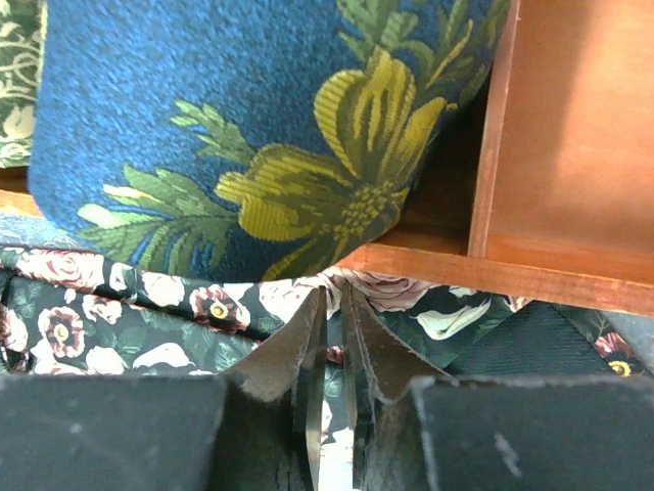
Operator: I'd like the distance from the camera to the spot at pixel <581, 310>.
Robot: 130 mm
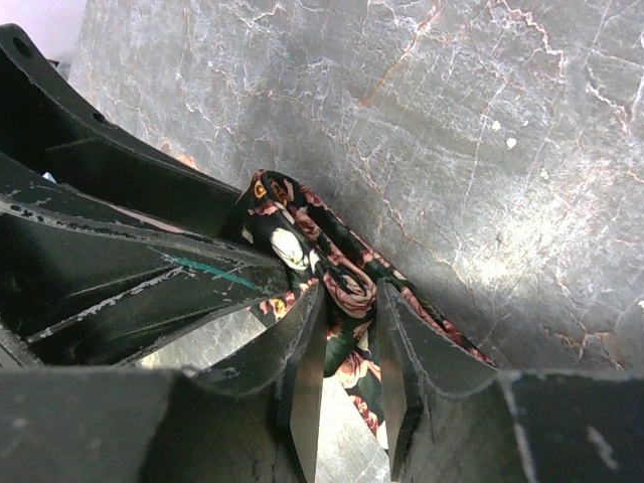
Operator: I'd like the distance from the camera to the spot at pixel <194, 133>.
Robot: 258 mm
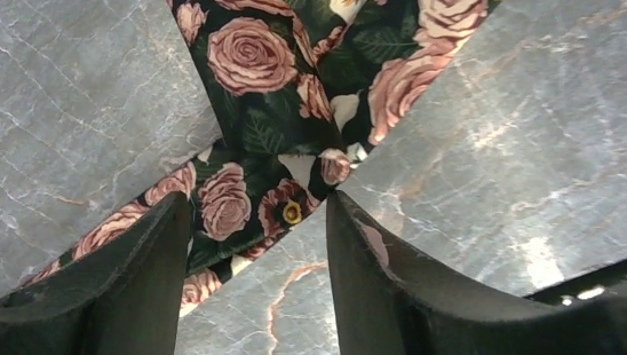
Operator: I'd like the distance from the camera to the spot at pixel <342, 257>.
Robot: 120 mm
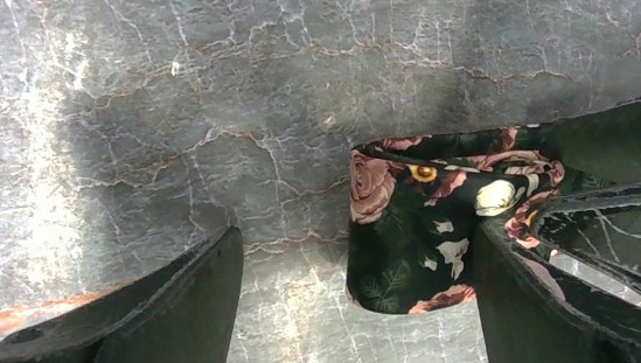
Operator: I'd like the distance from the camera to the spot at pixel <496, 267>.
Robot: 118 mm
